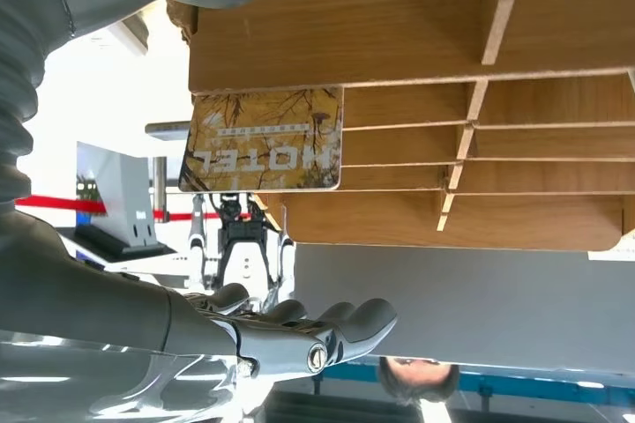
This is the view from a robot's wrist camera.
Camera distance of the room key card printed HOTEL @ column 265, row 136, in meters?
Approx. 0.134 meters
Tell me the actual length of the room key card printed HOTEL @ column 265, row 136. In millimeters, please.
Approx. 57 millimeters
